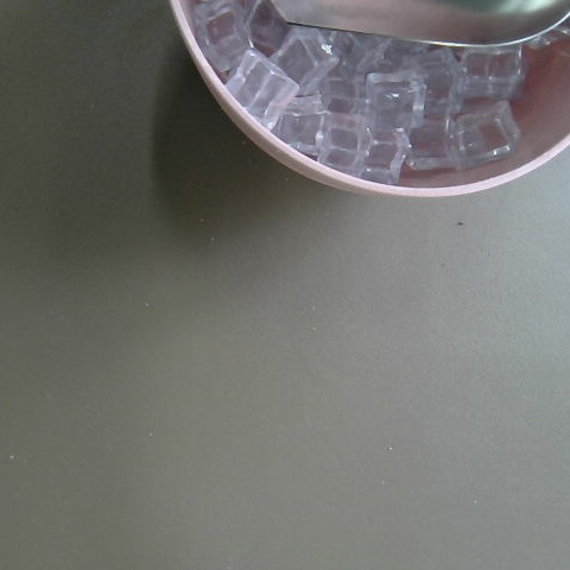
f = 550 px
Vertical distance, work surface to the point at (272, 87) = 6 centimetres
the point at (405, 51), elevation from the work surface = 6 centimetres
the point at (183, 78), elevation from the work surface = 0 centimetres
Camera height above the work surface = 30 centimetres
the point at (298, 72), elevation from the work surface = 6 centimetres
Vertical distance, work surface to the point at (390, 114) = 5 centimetres
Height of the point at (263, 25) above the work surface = 6 centimetres
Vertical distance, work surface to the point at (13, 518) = 0 centimetres
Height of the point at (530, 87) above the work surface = 5 centimetres
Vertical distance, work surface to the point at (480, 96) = 6 centimetres
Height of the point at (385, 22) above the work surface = 8 centimetres
